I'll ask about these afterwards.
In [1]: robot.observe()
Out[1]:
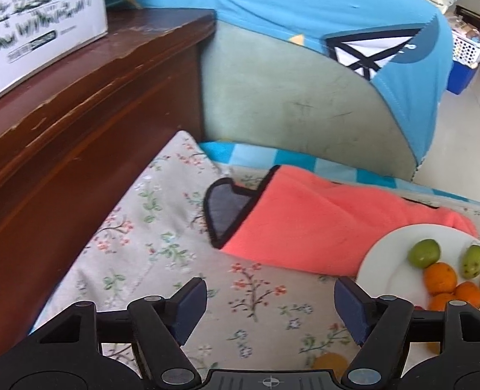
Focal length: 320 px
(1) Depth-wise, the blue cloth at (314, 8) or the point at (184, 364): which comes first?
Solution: The point at (184, 364) is nearer the lens.
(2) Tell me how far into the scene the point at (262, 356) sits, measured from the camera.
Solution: Close to 23.1 cm.
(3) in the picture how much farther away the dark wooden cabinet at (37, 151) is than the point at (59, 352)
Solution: By about 12.8 cm.
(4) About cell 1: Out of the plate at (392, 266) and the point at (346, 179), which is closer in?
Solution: That would be the plate at (392, 266).
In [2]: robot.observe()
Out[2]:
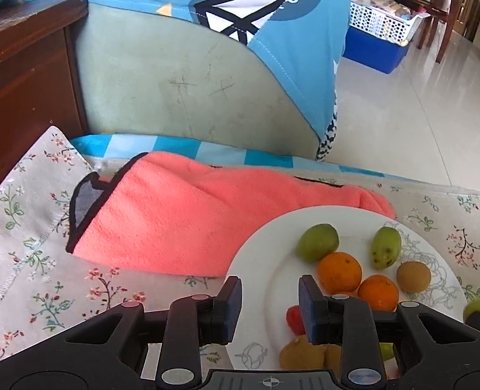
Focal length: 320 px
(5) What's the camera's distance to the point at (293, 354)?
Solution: The point at (293, 354) sits about 17.7 cm away.
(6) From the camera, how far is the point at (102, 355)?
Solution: It's 6.6 cm away.
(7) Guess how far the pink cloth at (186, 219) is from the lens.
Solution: Looks like 25.4 cm.
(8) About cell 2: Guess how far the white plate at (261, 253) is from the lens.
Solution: Approximately 24.7 cm.
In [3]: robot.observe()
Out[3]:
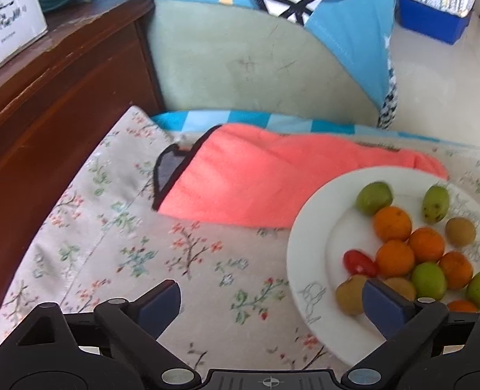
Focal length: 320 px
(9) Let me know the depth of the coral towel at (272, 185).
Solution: Around 29.1 cm.
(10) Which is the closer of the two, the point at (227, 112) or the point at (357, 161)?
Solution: The point at (357, 161) is closest.
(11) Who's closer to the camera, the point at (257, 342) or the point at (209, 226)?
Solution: It looks like the point at (257, 342) is nearer.
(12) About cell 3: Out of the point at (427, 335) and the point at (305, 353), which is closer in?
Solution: Closer: the point at (427, 335)
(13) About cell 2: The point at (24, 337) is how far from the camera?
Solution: Its depth is about 19.0 cm.
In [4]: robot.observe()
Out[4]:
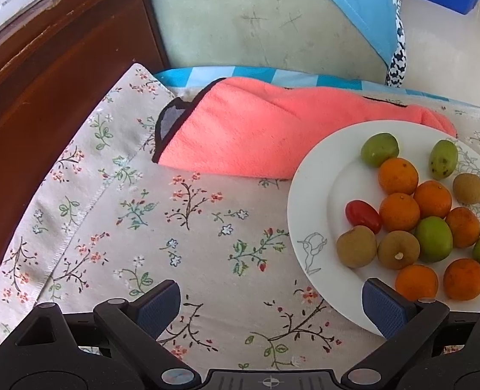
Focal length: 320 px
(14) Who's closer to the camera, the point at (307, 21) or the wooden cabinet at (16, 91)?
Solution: That would be the wooden cabinet at (16, 91).
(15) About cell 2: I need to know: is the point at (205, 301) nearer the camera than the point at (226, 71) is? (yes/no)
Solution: Yes.
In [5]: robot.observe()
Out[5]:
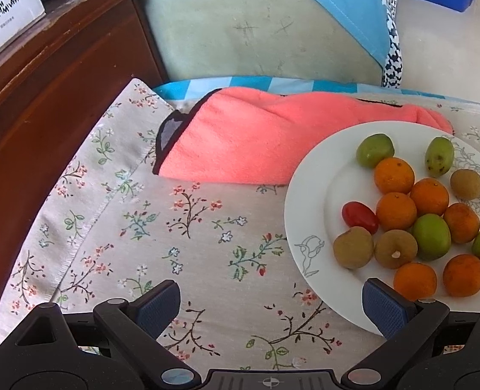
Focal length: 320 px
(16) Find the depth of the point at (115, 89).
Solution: Approximately 37.6 cm.
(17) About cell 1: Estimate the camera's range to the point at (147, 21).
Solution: Roughly 32.3 cm from the viewpoint.
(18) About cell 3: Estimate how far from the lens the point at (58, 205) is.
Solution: I'd estimate 29.4 cm.
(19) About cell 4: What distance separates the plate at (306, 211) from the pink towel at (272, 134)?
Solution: About 8.1 cm.
